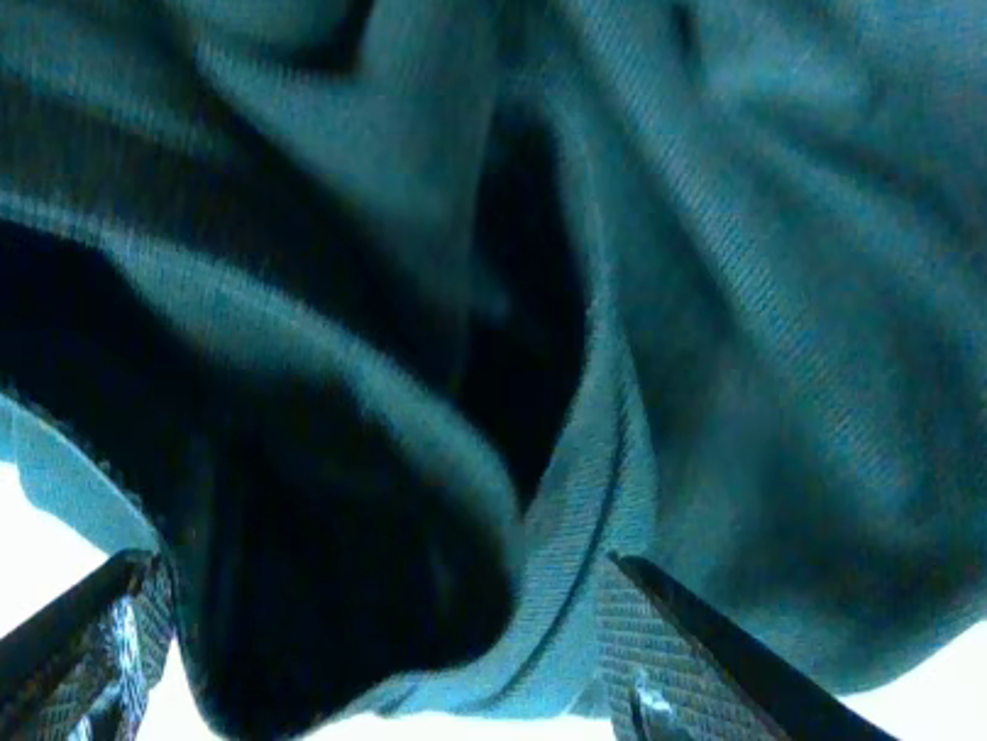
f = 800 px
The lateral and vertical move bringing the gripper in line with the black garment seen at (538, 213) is 2.4 centimetres to the right and 3.2 centimetres up.
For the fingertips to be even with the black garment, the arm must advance 4.4 centimetres.
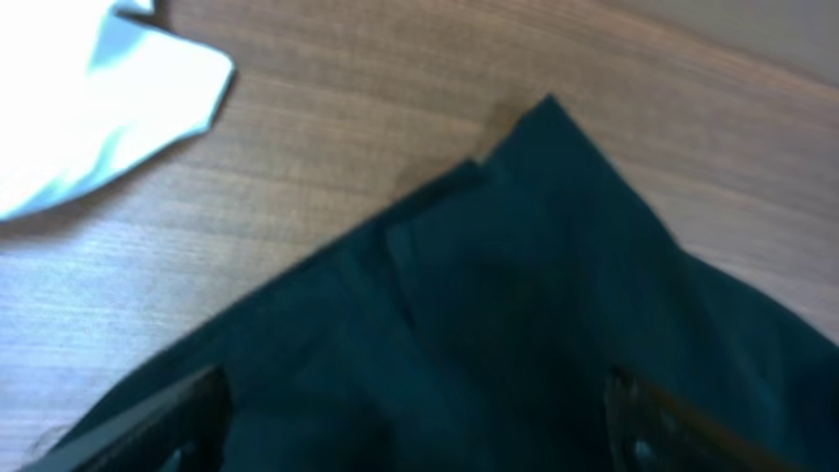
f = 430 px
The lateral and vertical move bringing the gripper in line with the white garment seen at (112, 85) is 12.2 centimetres to the left and 5.2 centimetres up.
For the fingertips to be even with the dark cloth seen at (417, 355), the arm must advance 7.2 centimetres.
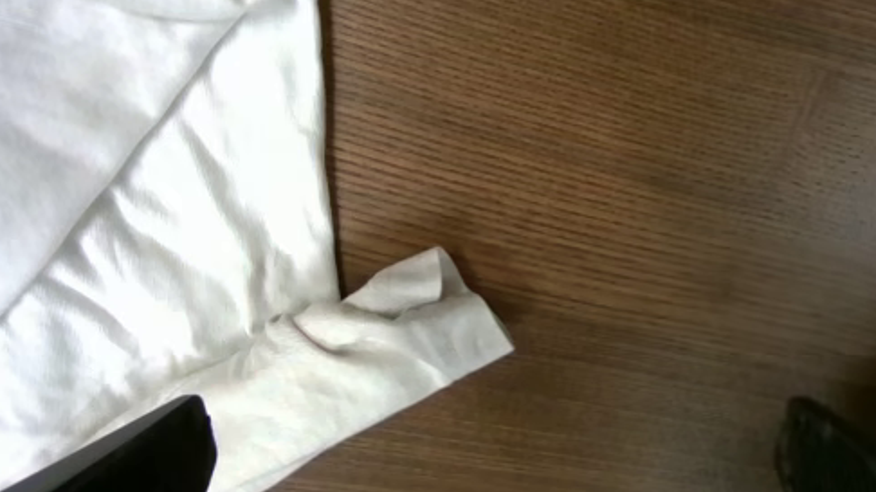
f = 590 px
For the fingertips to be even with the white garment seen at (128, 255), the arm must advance 8.3 centimetres.
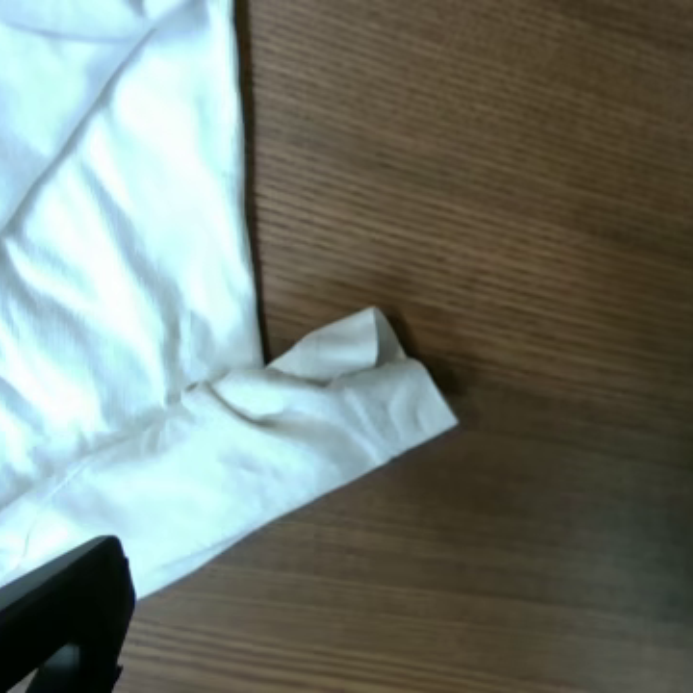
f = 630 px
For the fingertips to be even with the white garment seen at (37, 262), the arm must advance 8.8 centimetres.
